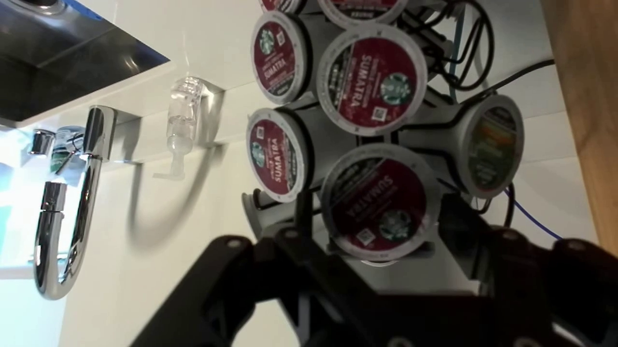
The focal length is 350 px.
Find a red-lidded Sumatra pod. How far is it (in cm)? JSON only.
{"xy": [378, 198], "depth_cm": 14.6}
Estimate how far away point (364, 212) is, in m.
0.148
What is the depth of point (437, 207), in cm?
14.6
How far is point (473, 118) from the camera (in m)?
0.161
